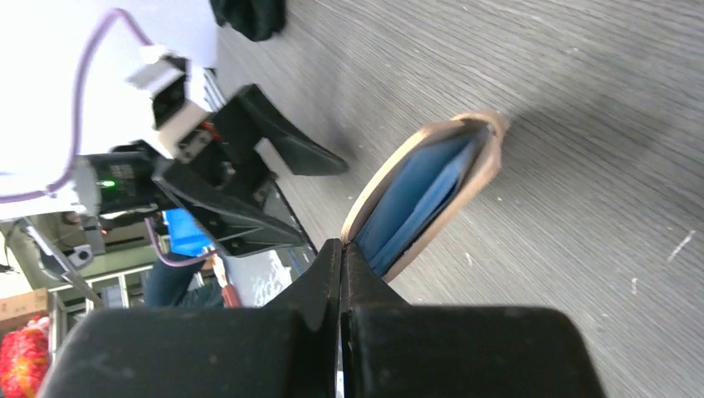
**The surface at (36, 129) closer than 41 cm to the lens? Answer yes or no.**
No

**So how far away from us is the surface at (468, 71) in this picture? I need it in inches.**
Approximately 8.6 in

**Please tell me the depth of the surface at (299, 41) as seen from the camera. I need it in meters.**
Approximately 0.395 m

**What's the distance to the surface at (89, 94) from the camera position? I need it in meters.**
Approximately 0.702 m

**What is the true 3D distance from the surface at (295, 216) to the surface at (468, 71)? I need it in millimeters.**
Approximately 336 mm

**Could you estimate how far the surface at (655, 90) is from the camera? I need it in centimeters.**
Approximately 14.4 cm

